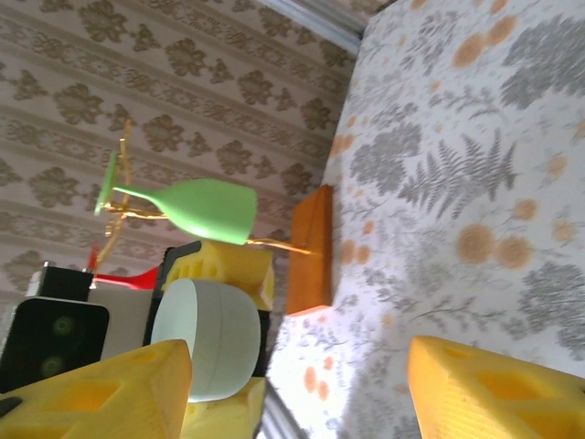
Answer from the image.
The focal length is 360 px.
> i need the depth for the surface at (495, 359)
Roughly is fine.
7 centimetres
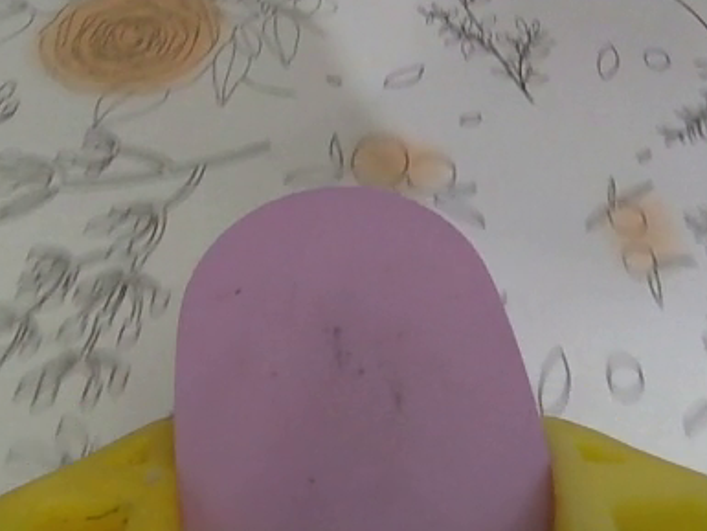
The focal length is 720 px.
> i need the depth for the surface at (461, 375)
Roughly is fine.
8 centimetres
